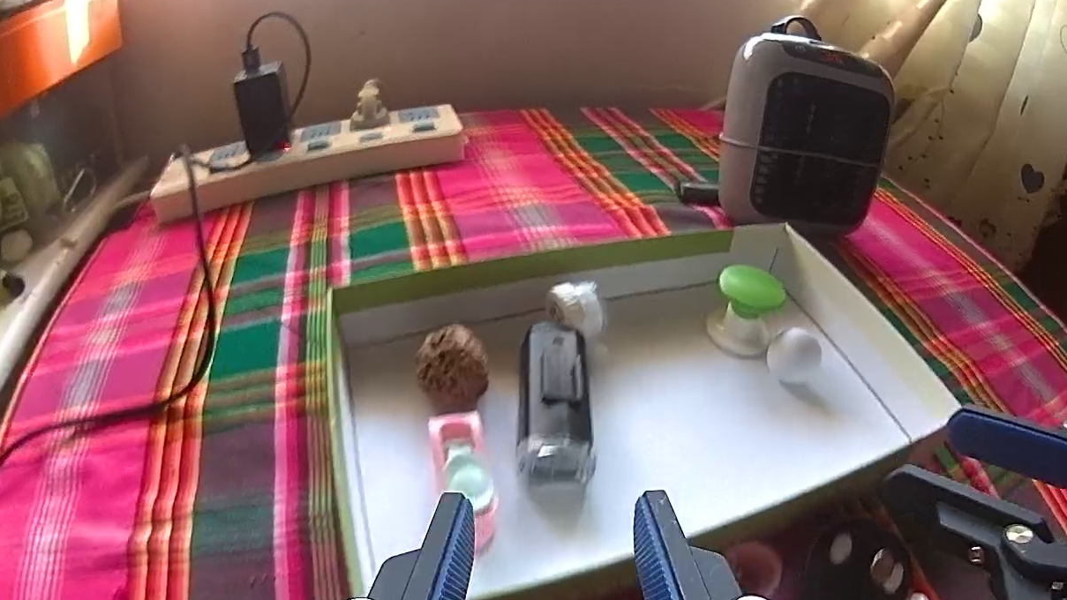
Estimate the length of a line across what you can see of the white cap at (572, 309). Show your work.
Actual size ≈ 2.4 cm
Edges: (549, 312), (605, 307)
Apparent size = sqrt((605 - 549)^2 + (312 - 307)^2) = 56 px
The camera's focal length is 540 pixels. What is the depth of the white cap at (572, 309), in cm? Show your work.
Distance = focal length * actual size / apparent size = 540 * 2.4 / 56 = 23.1 cm
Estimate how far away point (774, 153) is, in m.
0.294
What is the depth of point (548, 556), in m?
0.174
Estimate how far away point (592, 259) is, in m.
0.251
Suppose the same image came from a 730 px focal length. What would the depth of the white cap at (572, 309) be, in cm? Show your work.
Distance = focal length * actual size / apparent size = 730 * 2.4 / 56 = 31.3 cm
